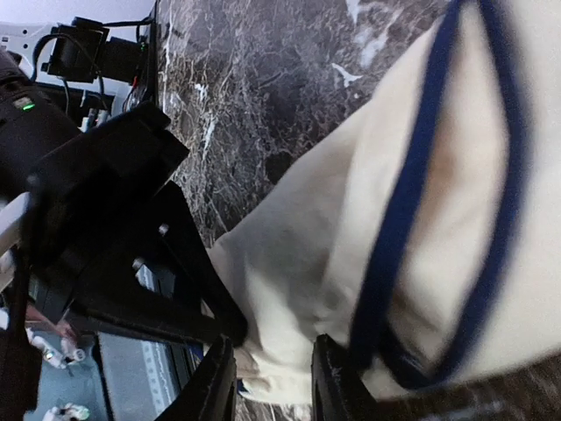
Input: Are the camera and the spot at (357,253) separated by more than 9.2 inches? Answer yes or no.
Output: No.
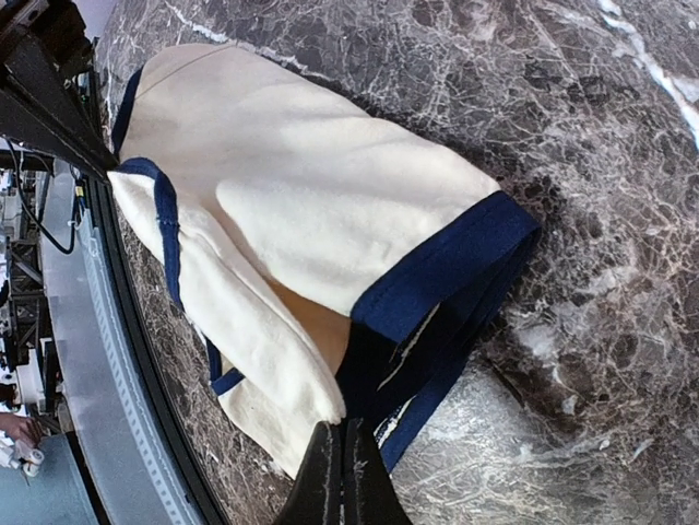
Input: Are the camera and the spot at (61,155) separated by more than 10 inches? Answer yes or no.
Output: No.
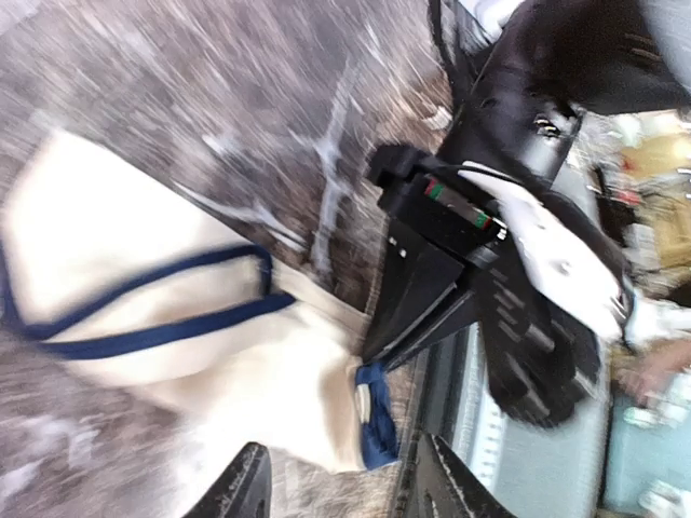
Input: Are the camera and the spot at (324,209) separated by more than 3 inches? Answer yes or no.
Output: Yes.
